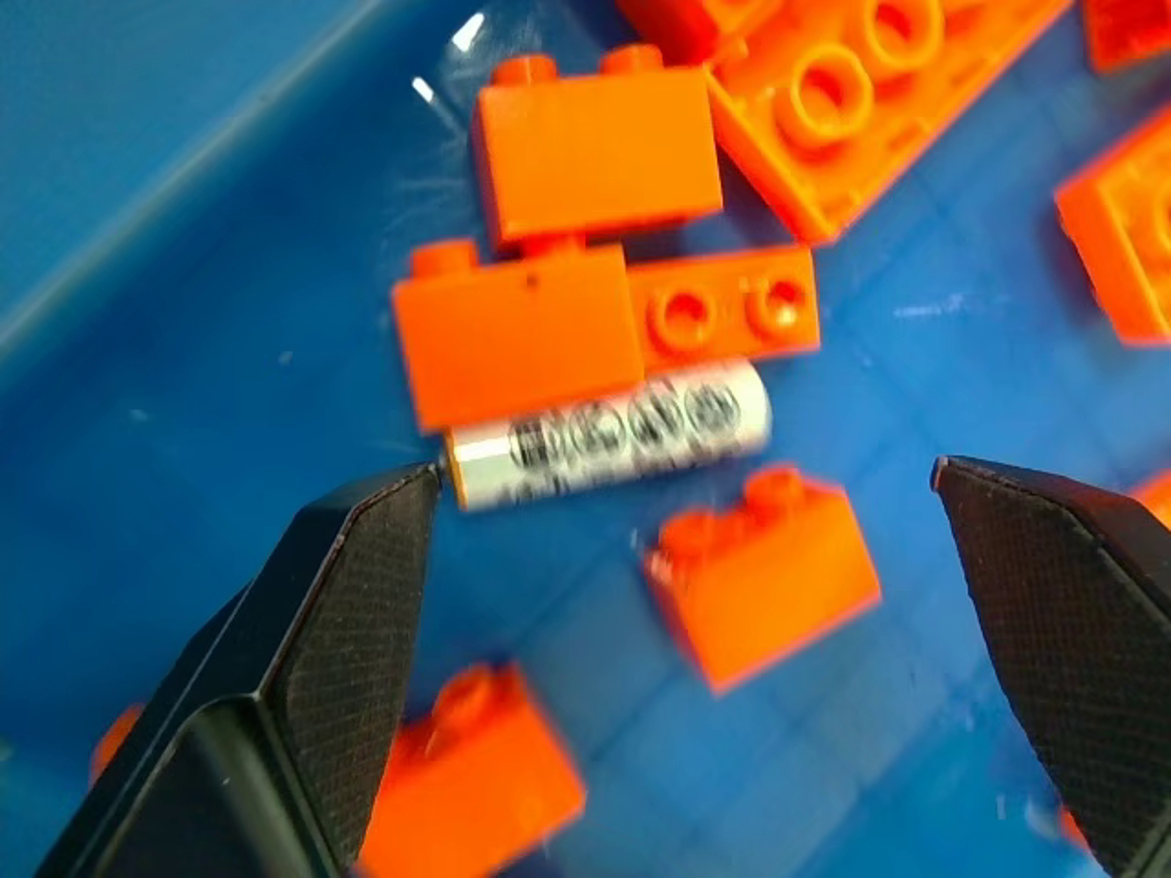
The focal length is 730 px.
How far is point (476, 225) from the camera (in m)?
0.104
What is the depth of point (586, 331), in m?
0.095
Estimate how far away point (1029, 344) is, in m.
0.137
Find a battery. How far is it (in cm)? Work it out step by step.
Pixel: (688, 419)
Edges: (450, 473), (767, 400)
Apparent size = sqrt((767 - 450)^2 + (473 - 400)^2) = 325 px
True size ≈ 4.8 cm
Depth = focal length * true size / apparent size = 730 * 4.8 / 325 = 10.8 cm
